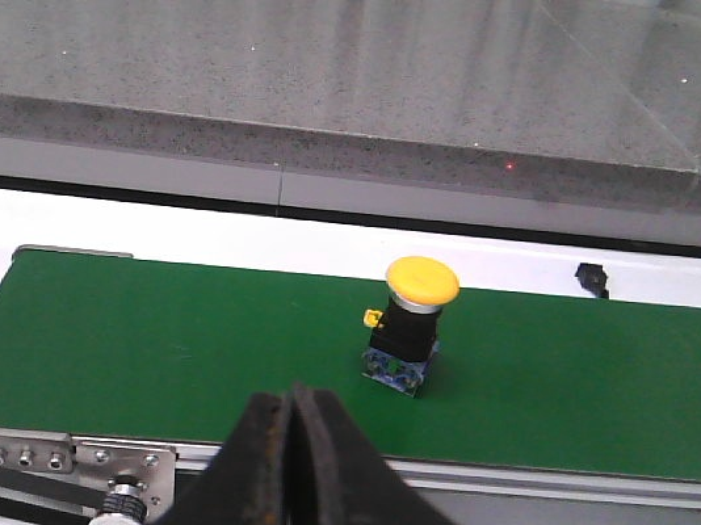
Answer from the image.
- The yellow button at pixel 422,281 — depth? (Unit: centimetres) Just the number.
= 32.5
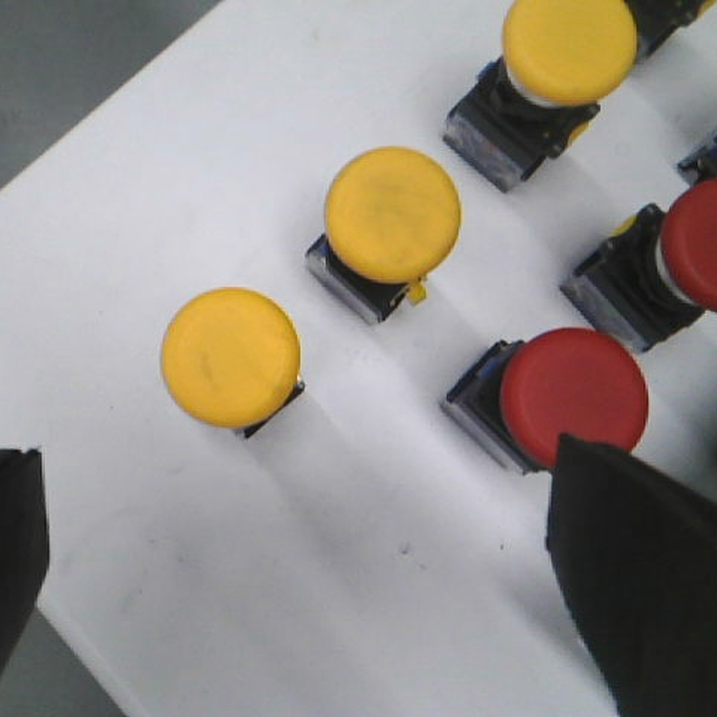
- The yellow button at pixel 392,212 — depth? (Unit: centimetres) Just the number.
= 20.1
